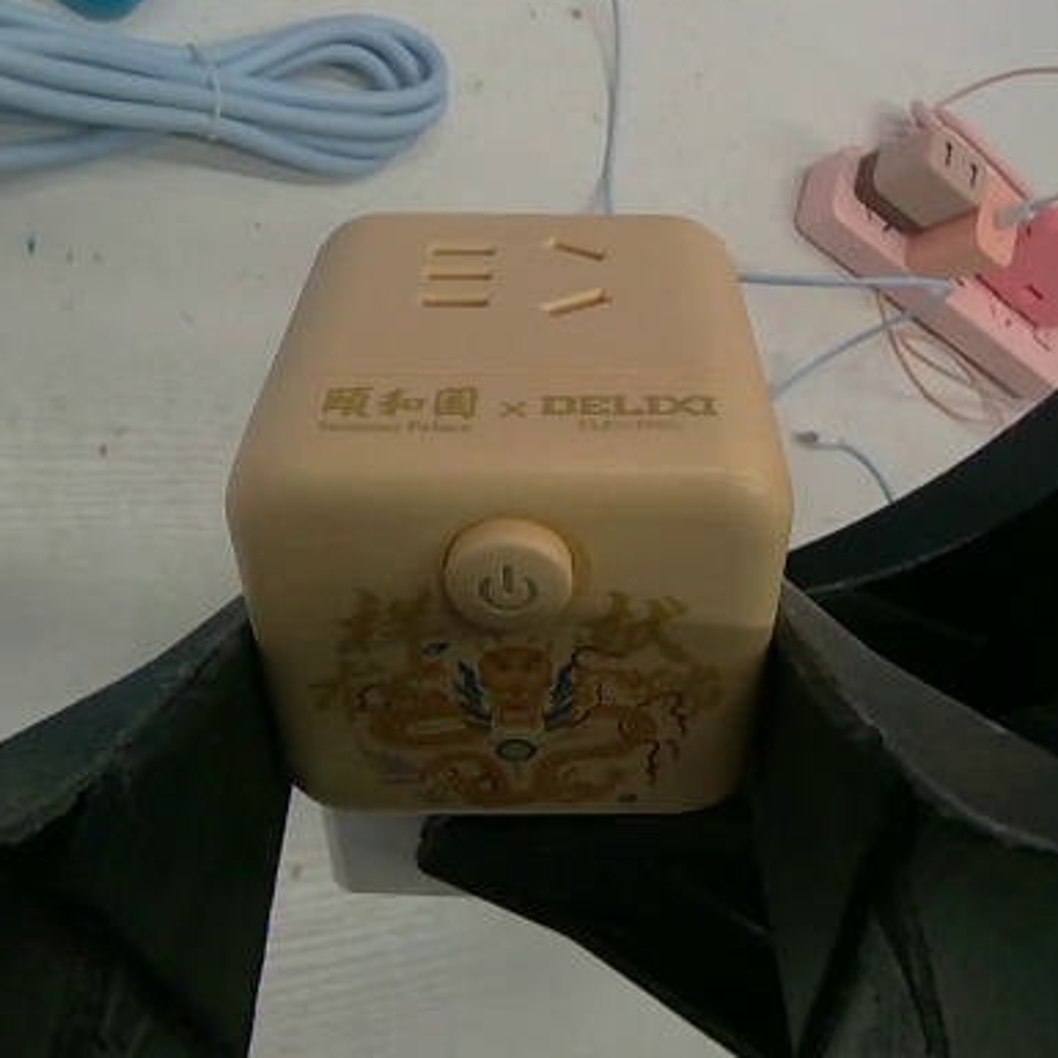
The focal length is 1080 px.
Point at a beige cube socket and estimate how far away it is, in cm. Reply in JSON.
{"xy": [512, 487], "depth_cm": 10.0}
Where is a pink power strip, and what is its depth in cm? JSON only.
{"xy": [1031, 358], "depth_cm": 57.3}
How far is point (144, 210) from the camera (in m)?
0.332
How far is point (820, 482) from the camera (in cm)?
49.9
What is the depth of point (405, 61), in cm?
38.1
